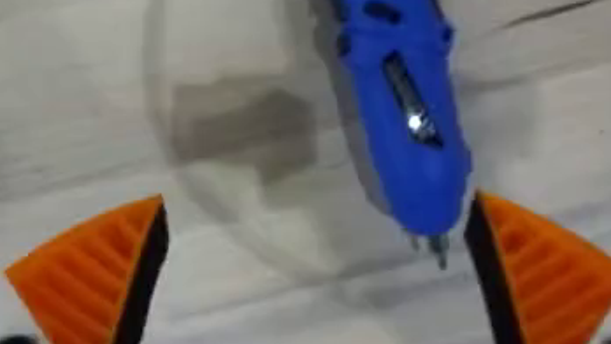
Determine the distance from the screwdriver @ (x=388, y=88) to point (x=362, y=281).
125 mm
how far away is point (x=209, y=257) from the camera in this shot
361 mm
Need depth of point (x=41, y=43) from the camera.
324 mm
